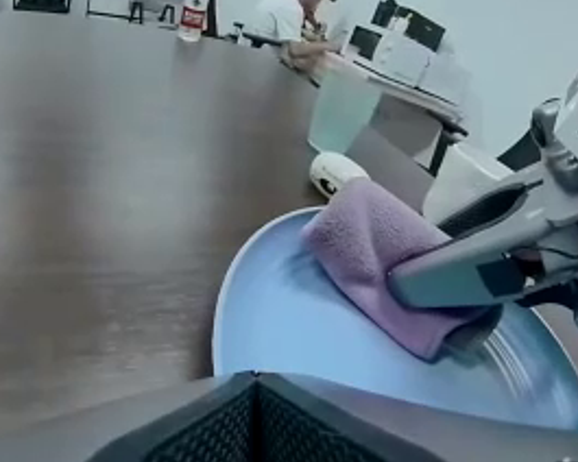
[INFO] the cloth seen at <369, 249> distance to camera (cm): 19.6
[INFO] the point at <518, 406> distance to camera (cm): 19.0
[INFO] the plate seen at <315, 332> distance to camera (cm): 18.4
[INFO] the point at <40, 138> distance to camera (cm): 24.2
[INFO] the point at <443, 428> distance to camera (cm): 7.0
